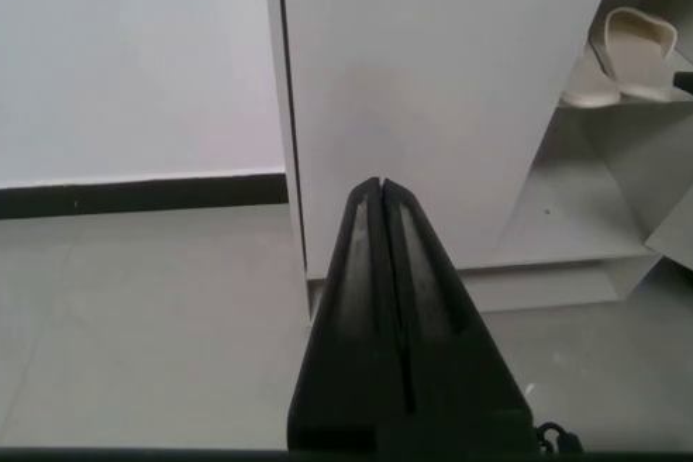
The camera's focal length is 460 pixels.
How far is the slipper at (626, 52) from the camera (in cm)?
52.4
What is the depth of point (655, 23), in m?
0.522
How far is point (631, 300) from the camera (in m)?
0.709
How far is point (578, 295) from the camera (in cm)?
70.6
